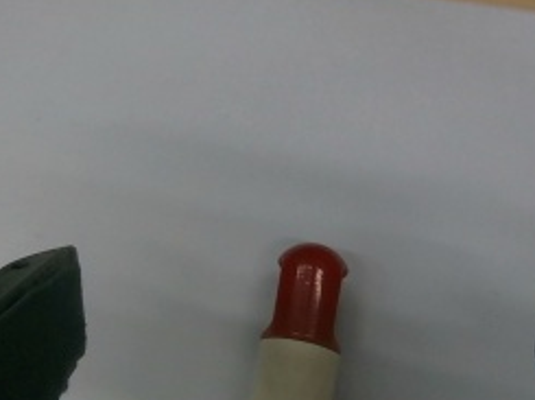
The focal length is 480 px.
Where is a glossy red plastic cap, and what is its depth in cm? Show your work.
Position in the image: (315, 269)
Endpoints: (300, 340), (317, 245)
Span in the image = sqrt((317 - 300)^2 + (340 - 245)^2) = 97 px
True span ≈ 2.8 cm
Distance = focal length * true span / span in the image = 480 * 2.8 / 97 = 13.9 cm
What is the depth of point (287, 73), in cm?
19.5
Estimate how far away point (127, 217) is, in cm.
17.0
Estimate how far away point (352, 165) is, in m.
0.176
